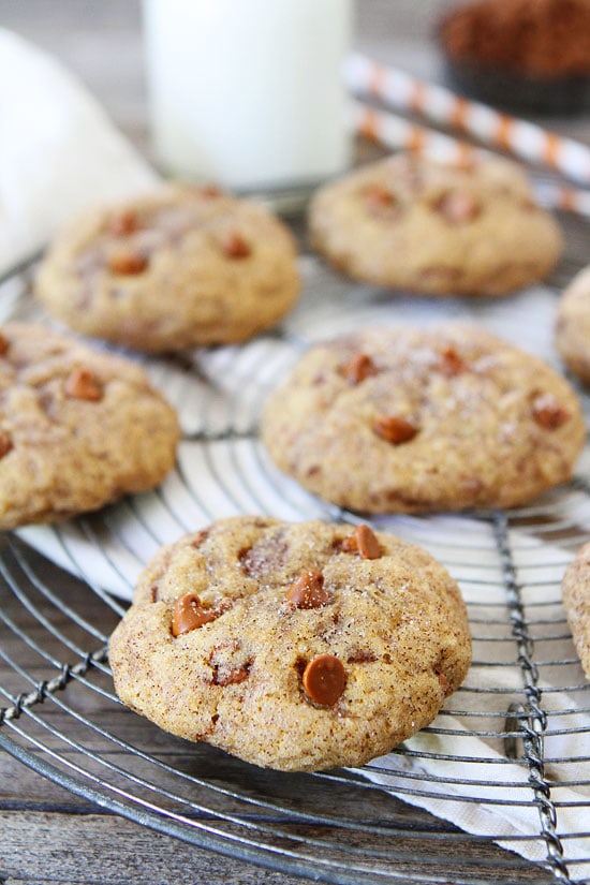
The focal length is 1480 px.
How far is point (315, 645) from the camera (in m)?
0.294
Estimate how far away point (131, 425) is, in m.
0.367
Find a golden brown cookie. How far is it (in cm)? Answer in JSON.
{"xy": [293, 642], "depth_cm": 29.4}
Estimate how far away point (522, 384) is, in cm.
37.8
